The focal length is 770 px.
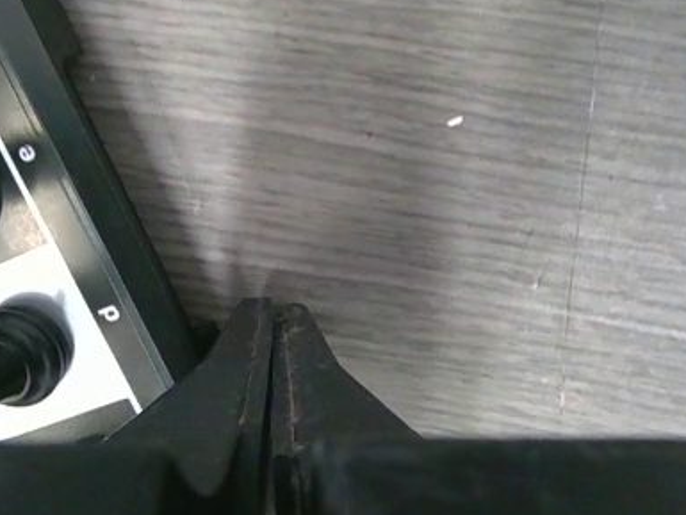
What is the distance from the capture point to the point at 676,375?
145 mm

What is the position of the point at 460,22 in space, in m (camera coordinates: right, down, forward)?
(0.019, -0.039, 0.129)

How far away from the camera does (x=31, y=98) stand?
0.412 feet

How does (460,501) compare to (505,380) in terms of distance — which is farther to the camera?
(505,380)

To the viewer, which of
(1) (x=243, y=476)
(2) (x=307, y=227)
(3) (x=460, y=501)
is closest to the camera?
(3) (x=460, y=501)

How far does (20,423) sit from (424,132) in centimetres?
9.4

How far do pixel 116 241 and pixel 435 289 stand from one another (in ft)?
0.192

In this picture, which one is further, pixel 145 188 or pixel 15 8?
pixel 145 188

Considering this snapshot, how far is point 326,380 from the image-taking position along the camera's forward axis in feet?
0.330

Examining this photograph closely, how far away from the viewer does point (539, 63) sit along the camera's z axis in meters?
0.130

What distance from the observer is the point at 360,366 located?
0.152 meters

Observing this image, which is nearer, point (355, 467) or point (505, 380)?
point (355, 467)

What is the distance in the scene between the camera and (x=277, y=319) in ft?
0.433

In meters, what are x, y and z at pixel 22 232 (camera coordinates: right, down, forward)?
(-0.058, -0.004, 0.135)

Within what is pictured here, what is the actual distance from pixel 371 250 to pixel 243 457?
0.073 metres

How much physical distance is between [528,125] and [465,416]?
2.25 inches

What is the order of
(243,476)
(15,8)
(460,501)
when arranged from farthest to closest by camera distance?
(15,8) > (243,476) > (460,501)

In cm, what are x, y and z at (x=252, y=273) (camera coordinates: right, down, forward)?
(-1.8, 0.3, 14.8)

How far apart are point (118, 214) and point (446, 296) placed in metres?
0.062

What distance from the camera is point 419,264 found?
0.144 metres

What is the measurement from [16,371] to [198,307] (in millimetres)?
36

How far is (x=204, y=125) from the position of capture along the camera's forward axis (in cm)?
13.9

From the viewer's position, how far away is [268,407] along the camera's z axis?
95 mm
